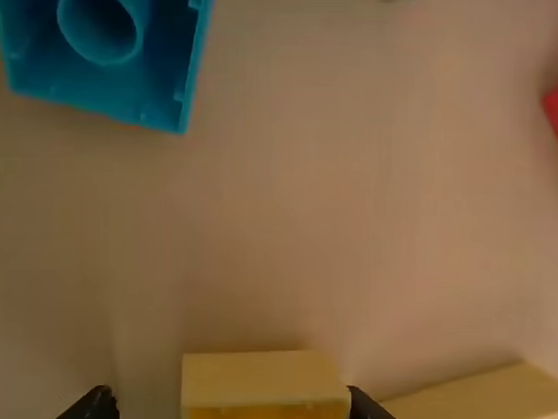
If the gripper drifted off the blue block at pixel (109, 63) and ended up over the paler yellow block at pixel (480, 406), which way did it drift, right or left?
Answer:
Right.
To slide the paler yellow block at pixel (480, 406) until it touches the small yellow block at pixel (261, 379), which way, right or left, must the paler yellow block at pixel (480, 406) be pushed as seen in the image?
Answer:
Left.
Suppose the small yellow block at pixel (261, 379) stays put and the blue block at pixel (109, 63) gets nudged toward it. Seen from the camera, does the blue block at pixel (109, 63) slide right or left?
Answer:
Right.
